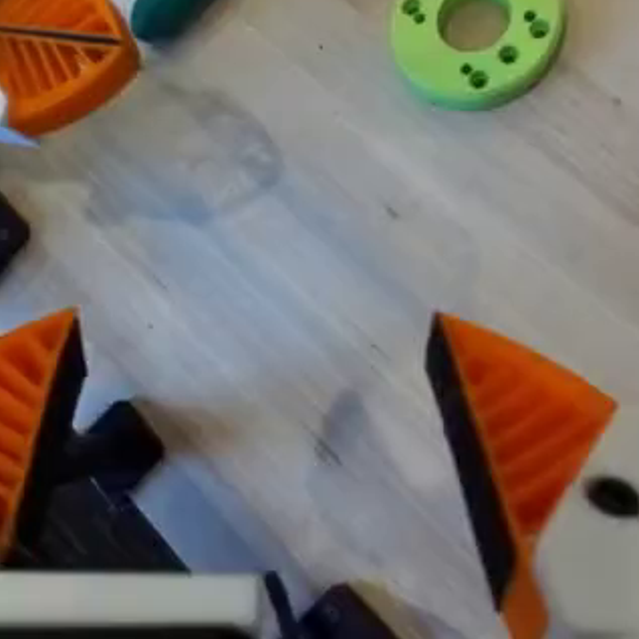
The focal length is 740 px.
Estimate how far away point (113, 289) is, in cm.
48.1
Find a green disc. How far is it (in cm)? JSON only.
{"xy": [464, 79], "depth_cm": 39.3}
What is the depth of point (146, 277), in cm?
47.4
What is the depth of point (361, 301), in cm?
42.3
